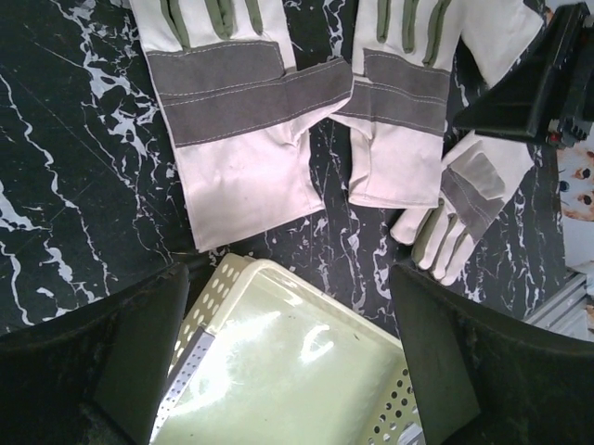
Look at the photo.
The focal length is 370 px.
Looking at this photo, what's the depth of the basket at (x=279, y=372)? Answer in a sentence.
The basket at (x=279, y=372) sits 37 centimetres from the camera.
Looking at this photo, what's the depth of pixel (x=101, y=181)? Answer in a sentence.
Pixel (x=101, y=181) sits 28 centimetres from the camera.
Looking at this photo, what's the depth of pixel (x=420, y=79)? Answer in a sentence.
Pixel (x=420, y=79) sits 40 centimetres from the camera.
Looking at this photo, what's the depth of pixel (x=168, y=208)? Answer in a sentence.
Pixel (x=168, y=208) sits 31 centimetres from the camera.
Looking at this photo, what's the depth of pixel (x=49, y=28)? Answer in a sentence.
Pixel (x=49, y=28) sits 25 centimetres from the camera.
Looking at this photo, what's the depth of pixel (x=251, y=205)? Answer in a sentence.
Pixel (x=251, y=205) sits 33 centimetres from the camera.
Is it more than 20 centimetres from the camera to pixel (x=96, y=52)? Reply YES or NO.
YES
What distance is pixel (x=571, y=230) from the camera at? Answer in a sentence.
The camera is separated from pixel (x=571, y=230) by 66 centimetres.
